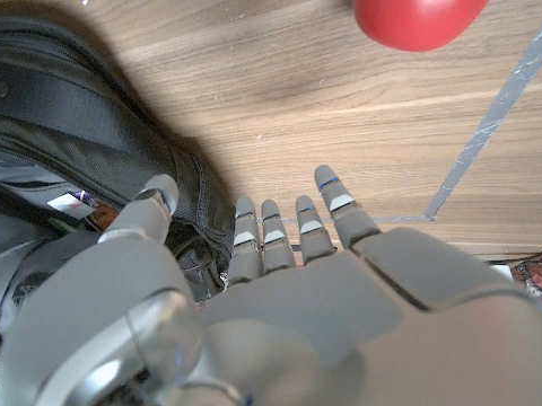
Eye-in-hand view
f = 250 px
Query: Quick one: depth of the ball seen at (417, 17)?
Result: about 143 millimetres
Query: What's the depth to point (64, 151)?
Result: about 198 millimetres
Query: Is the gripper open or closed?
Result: The gripper is open, with its fingers extended and nothing held.
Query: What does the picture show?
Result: A grey robot hand reaches over a wood-grain surface with a black bag on the left, a smooth red object at the top and a strip of silvery tape on the right.
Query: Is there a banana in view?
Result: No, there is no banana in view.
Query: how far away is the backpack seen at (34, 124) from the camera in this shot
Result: about 188 millimetres
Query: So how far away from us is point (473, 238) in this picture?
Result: about 498 millimetres
